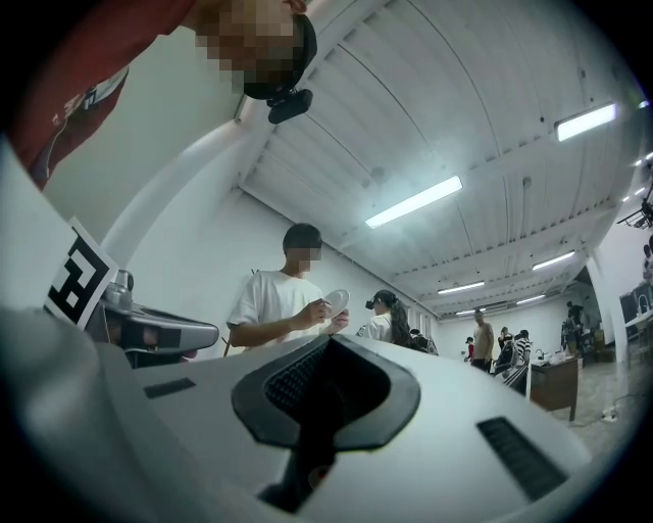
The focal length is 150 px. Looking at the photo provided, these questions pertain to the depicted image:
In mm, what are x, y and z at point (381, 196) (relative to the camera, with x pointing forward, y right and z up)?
(1966, 669, 861)

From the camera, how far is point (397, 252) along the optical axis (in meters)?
2.926

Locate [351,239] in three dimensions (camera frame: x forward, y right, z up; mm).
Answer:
(2648, 339, 351)

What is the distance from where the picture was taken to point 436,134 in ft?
3.689

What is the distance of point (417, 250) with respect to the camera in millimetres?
2740

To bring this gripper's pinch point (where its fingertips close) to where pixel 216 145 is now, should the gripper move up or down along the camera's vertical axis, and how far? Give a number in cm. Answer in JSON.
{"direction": "up", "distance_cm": 96.3}

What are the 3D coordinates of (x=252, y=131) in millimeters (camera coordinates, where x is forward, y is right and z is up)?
(1163, -787, 1271)

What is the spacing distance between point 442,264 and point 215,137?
405.2 cm

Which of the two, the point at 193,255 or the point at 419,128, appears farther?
the point at 193,255

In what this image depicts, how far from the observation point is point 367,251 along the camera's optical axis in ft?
10.093

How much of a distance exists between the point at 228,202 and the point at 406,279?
3823 mm

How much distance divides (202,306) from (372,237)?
106.32 inches

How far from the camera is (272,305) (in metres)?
0.551

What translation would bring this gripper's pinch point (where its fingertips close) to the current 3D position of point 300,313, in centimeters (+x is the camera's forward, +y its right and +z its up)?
(37.2, -9.5, -12.0)

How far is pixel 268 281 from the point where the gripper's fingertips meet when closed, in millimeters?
563

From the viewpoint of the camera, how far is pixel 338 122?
4.144 feet

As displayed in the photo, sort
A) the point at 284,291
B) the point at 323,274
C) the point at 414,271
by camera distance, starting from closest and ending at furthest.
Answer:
1. the point at 284,291
2. the point at 323,274
3. the point at 414,271

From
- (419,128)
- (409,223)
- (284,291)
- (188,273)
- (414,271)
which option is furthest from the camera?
(414,271)

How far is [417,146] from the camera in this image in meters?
1.296

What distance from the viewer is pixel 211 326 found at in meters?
0.135

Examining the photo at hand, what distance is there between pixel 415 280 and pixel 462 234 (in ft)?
5.305

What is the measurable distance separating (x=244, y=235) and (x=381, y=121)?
211.8 centimetres

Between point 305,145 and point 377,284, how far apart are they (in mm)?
3097

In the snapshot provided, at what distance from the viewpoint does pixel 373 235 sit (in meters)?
2.642

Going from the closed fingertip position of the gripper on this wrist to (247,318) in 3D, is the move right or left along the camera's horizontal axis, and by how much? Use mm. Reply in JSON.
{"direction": "left", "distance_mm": 294}

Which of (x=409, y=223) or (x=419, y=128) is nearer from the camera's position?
(x=419, y=128)
